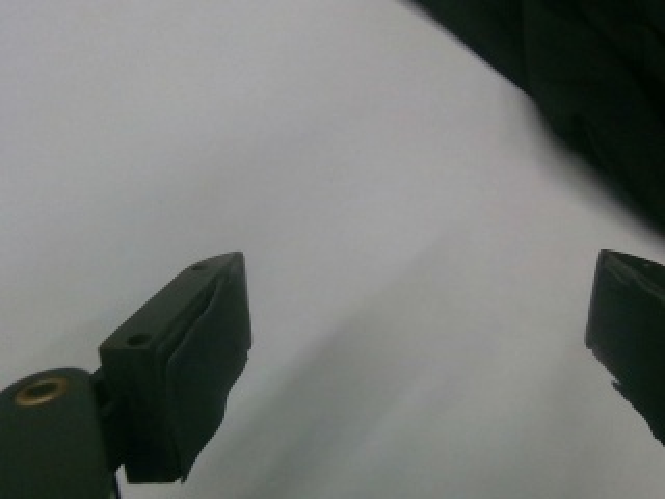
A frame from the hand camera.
Estimate the distance between the camera and the spot at pixel (42, 383). Use cm. Tell me briefly.

Somewhere near 7 cm.

Which is the far one, the spot at pixel (167, 452) or the spot at pixel (643, 167)? Answer in a sentence.

The spot at pixel (643, 167), it's more distant.

The spot at pixel (348, 127) closer than 44 cm to the lens?

yes

Measured from the camera, is the spot at pixel (385, 238) farther than the spot at pixel (339, 433)?

yes

Where along the depth axis is the spot at pixel (271, 312), counting from the camera in cm? Tell me briefly.

Maybe 15 cm.

Based on this photo, what's the distance between the spot at pixel (167, 452) and the spot at pixel (348, 127) in cm? Tell me briefly.

Looks like 15 cm.

